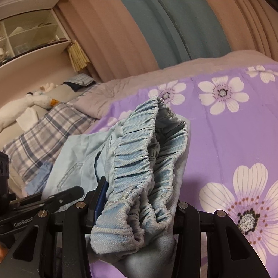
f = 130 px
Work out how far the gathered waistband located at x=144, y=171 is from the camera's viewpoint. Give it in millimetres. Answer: 75 mm.
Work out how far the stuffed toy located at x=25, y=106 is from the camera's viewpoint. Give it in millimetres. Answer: 787 mm.
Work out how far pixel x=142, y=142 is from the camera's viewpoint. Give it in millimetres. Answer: 81 mm.
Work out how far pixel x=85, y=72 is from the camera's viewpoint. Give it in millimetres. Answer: 1530 mm.
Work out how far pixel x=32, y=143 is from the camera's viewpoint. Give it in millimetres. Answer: 639 mm.
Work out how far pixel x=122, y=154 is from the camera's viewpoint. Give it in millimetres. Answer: 84 mm.
